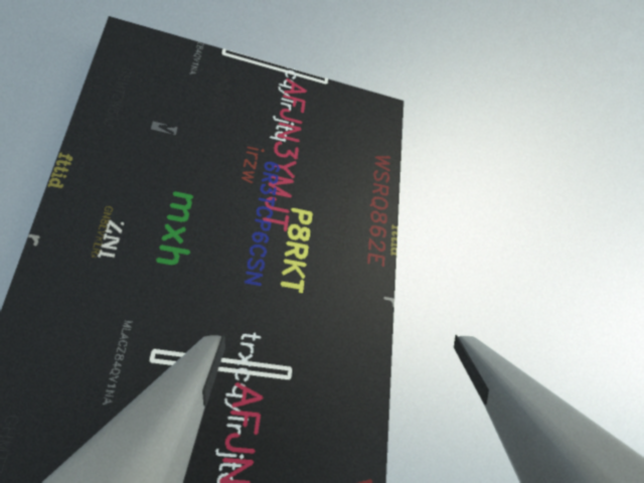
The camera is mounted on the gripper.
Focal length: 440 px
**At what distance from the camera does the box at (x=210, y=246) appear?**
21.6 cm

**dist the spot at (x=550, y=234) to the box at (x=210, y=246)?**
23.5 cm

**How far into the scene is the spot at (x=479, y=36), counting from the camera?**
35.4 cm

**By what amount is the spot at (x=550, y=234) deeper than the spot at (x=0, y=217)?**
9.4 cm

**does the spot at (x=295, y=458) exceed 9 cm in distance from the camera**
yes

**What's the z-distance of the spot at (x=3, y=201) from the camera?**
21.8 cm

**Tell me how far into the scene the spot at (x=96, y=120) sits, measured from the camera.**
22.0 cm

